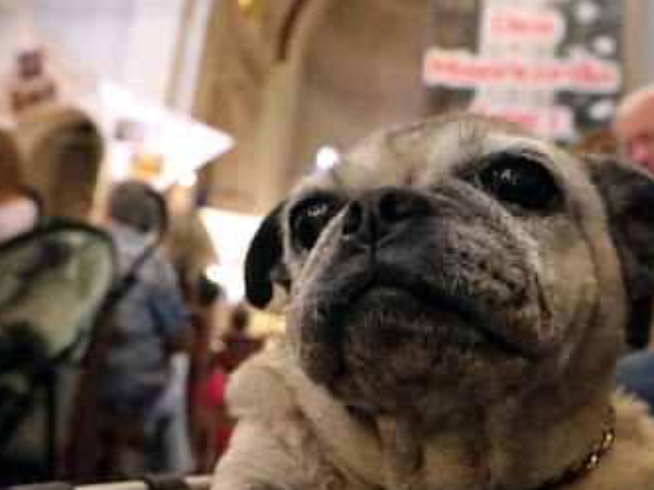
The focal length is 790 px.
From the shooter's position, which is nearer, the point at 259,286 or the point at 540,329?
the point at 540,329

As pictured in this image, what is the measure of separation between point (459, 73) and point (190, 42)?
176 inches

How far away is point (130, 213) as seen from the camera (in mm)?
4615

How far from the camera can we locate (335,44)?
11761mm

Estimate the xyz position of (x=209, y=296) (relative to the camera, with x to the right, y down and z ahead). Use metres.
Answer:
(-0.66, 0.31, 4.57)

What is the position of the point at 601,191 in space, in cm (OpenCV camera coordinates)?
(48, -9, 137)

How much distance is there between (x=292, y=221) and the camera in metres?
1.40

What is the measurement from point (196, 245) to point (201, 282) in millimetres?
328

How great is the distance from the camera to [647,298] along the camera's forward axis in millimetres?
1402

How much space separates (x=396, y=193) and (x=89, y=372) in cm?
261

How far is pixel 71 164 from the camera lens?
18.8ft

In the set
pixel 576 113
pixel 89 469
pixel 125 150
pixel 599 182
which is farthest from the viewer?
pixel 125 150

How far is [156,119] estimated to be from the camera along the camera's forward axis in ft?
24.6

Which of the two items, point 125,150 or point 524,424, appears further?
point 125,150

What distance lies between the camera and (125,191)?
4.74 m

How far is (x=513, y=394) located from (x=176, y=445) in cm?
477

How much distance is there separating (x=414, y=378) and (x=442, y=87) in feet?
16.2

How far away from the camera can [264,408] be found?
119 cm

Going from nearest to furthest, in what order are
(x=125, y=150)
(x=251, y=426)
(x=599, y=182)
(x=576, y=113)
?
(x=251, y=426) → (x=599, y=182) → (x=576, y=113) → (x=125, y=150)

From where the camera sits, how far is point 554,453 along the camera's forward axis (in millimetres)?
1093

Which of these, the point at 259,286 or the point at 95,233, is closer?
the point at 259,286

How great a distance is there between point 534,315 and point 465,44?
507cm

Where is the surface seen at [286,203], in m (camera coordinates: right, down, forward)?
(-0.07, -0.07, 1.46)
